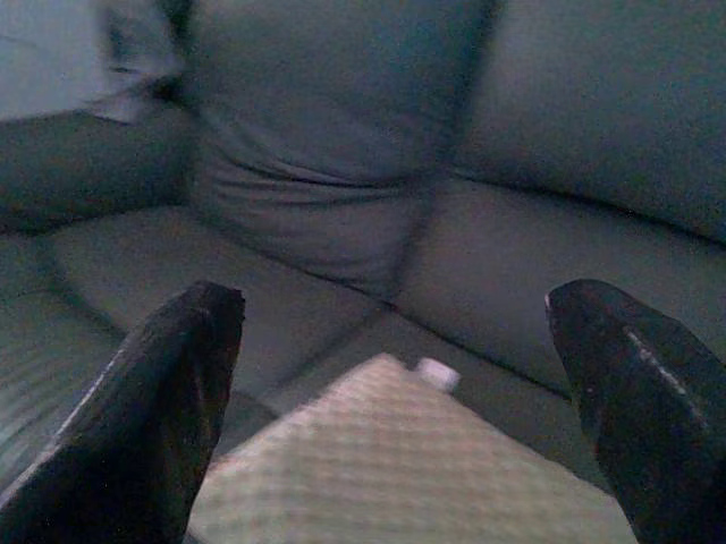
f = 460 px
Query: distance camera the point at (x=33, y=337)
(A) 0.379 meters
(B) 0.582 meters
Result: (B) 0.582 meters
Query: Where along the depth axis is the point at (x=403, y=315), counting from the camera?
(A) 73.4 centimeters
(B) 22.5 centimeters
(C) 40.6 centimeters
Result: (A) 73.4 centimeters
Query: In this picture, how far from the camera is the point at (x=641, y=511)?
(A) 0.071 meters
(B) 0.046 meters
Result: (A) 0.071 meters
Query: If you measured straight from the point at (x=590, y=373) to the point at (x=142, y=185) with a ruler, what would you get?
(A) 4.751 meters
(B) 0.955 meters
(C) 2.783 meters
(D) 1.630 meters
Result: (B) 0.955 meters
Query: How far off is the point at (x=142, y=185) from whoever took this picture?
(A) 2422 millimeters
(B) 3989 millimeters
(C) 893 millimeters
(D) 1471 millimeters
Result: (C) 893 millimeters
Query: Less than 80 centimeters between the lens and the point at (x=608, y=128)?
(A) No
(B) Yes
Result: (B) Yes
